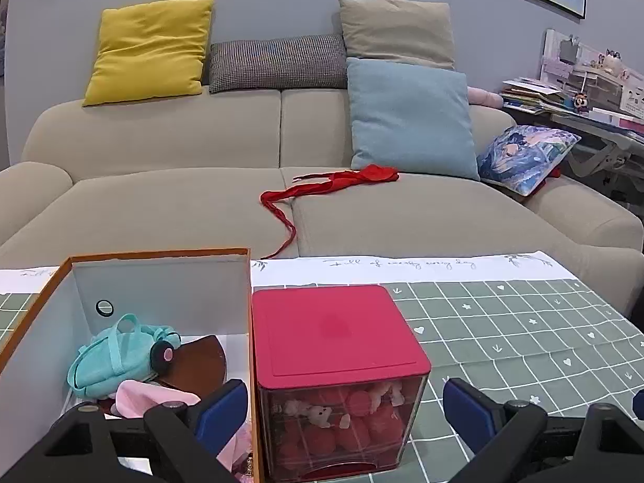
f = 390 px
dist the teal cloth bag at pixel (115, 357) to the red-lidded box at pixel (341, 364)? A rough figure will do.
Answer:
8 inches
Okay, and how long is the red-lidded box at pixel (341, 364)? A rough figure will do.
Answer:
6 inches
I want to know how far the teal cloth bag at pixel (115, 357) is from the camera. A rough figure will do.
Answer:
12 inches
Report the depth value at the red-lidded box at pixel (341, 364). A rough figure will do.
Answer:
10 inches
